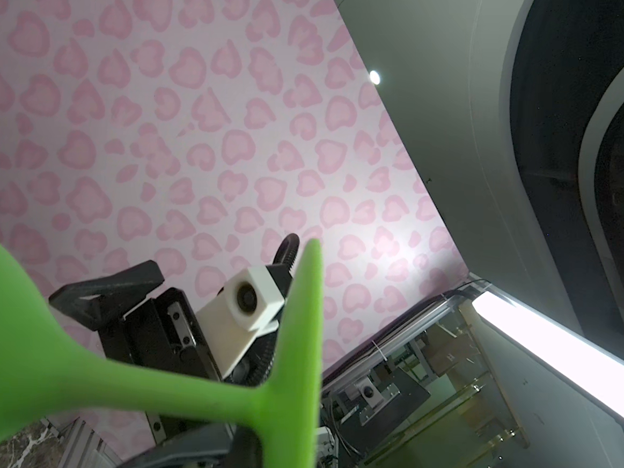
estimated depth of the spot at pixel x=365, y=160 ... 81.3cm
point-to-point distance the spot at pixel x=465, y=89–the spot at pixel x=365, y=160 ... 187.8cm
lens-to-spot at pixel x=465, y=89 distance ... 235.1cm
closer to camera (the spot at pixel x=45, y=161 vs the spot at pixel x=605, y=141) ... the spot at pixel x=45, y=161
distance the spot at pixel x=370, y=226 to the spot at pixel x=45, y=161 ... 69.2cm
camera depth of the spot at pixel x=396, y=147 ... 82.6cm
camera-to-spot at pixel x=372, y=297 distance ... 89.8cm
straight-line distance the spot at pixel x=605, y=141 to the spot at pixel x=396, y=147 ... 155.6cm
